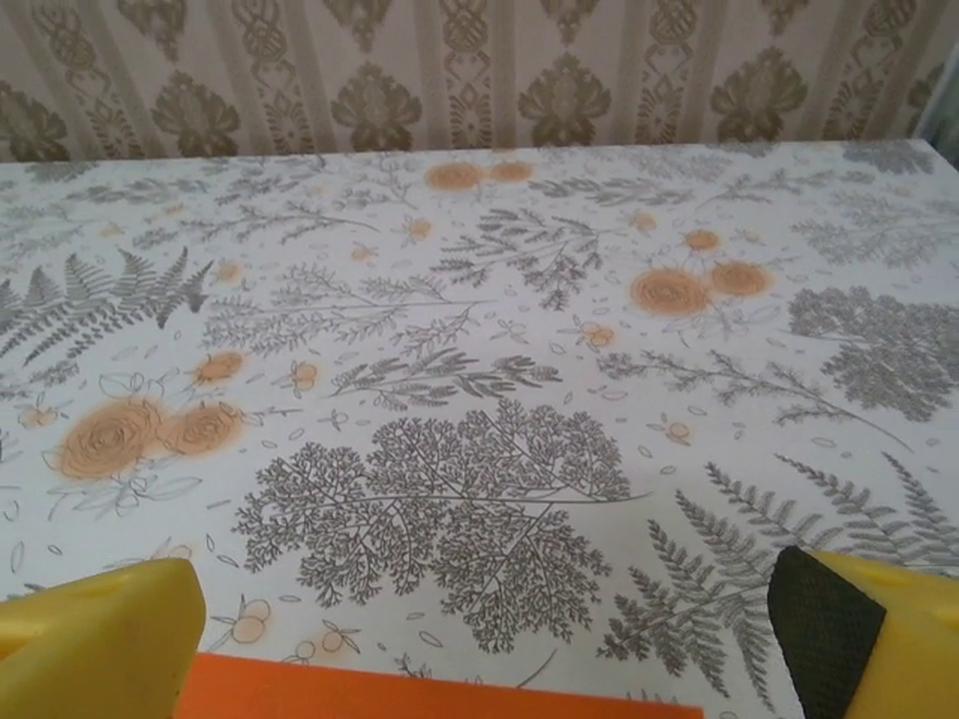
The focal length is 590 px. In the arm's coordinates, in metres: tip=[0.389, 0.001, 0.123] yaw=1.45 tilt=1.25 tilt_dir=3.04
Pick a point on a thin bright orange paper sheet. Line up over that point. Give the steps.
Thin bright orange paper sheet: pixel (228, 688)
Where the gripper would land: below the image
Error right in the image ≈ -0.090 m
Error up in the image ≈ 0.021 m
Image right, in the arm's axes = (cos(yaw), sin(yaw)) = (cos(1.45), sin(1.45)) = (0.121, 0.993)
Image up, in the arm's axes = (-sin(yaw), cos(yaw)) = (-0.993, 0.121)
Move = error right * image right + error up * image up = -0.090 * (0.121, 0.993) + 0.021 * (-0.993, 0.121) = (-0.032, -0.087) m
New position = tip + move = (0.389, 0.001) + (-0.032, -0.087) = (0.357, -0.086) m
Distance to move = sqrt((-0.032)^2 + (-0.087)^2) = 0.093 m
Lined up before the move (within 0.02 m)? 0.093 >= 0.02, so no
